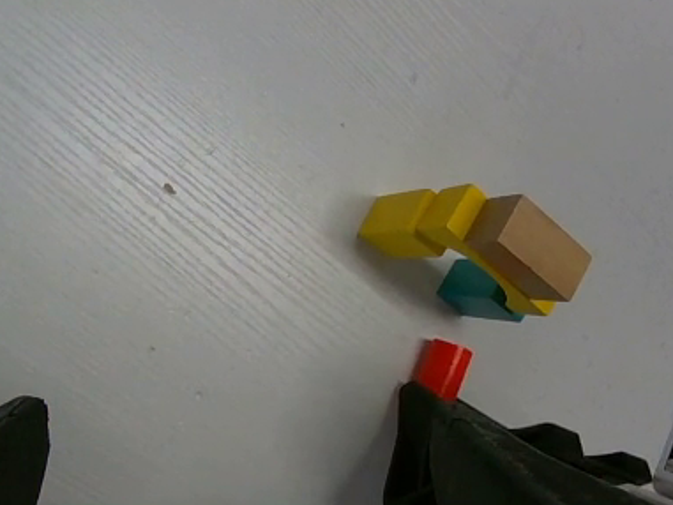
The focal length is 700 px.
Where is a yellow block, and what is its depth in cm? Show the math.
Location: (389, 225)
Edges: (394, 195), (404, 256)
Size in the image = sqrt((404 - 394)^2 + (256 - 195)^2) = 62 px
Real size ≈ 3.2 cm
Depth = focal length * real size / size in the image = 700 * 3.2 / 62 = 36.1 cm
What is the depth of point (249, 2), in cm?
34.7
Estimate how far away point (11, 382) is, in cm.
32.7
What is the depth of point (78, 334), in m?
0.34
